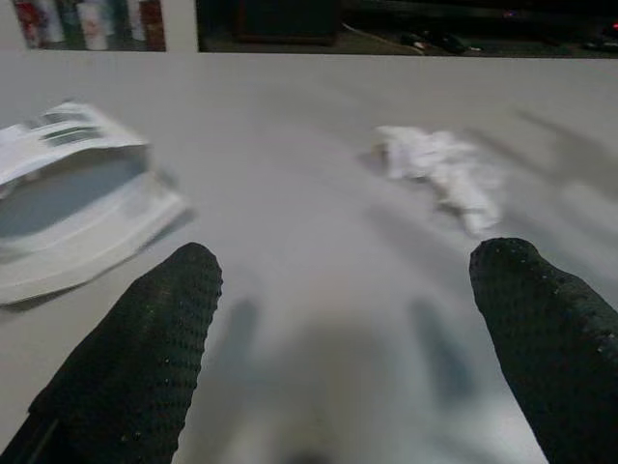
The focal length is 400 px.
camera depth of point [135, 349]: 6.1 centimetres
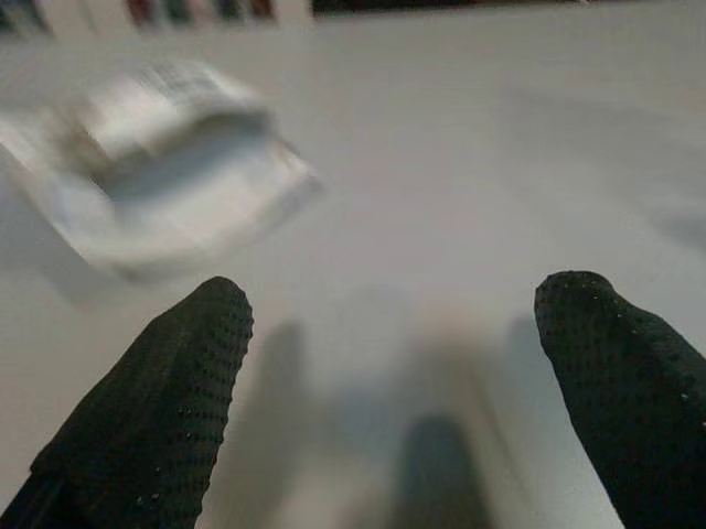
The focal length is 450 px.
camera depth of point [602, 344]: 7.6 centimetres
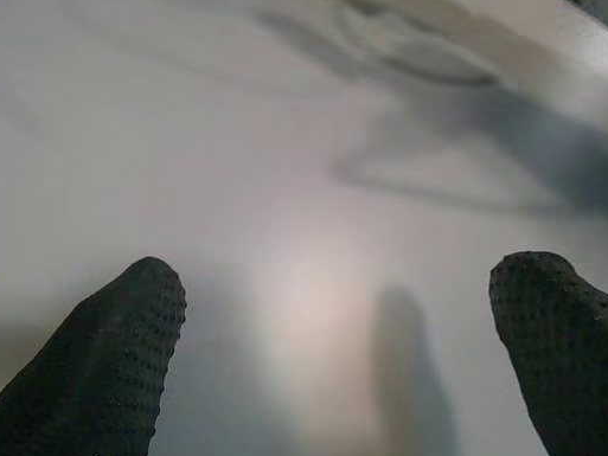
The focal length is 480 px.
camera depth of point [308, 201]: 15.6 centimetres
